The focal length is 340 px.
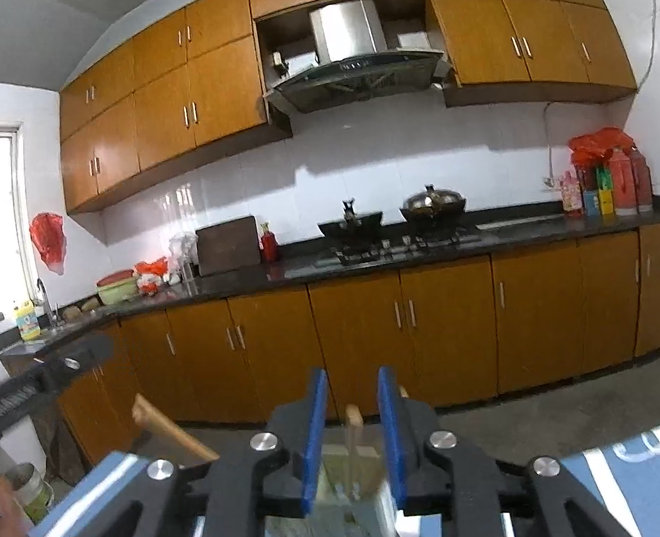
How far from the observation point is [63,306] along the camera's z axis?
1784 mm

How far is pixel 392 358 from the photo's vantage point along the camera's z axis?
55.93 inches

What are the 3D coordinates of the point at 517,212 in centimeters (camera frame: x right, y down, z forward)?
(105.8, -33.5, 171.9)

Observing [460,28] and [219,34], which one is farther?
[219,34]

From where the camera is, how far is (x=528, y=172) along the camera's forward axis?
1680 millimetres

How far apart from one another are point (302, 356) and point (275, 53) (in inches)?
66.68

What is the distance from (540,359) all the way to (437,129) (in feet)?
4.360

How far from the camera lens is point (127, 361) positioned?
1.668 m

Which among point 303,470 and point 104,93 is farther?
point 104,93

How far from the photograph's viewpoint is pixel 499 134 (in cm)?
168.0

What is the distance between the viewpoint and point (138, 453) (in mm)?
1512

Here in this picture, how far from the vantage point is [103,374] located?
146.3 centimetres

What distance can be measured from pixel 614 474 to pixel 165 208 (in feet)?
8.218

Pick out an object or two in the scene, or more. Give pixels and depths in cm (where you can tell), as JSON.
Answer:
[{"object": "light wooden stick", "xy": [353, 431]}, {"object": "broad wooden handle", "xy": [170, 431], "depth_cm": 20.9}]

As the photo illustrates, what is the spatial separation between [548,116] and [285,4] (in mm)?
1613

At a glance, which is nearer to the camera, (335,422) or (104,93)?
(335,422)

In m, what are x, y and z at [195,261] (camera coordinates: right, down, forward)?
(-0.871, -0.054, 2.090)

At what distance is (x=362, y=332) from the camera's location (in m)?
1.420
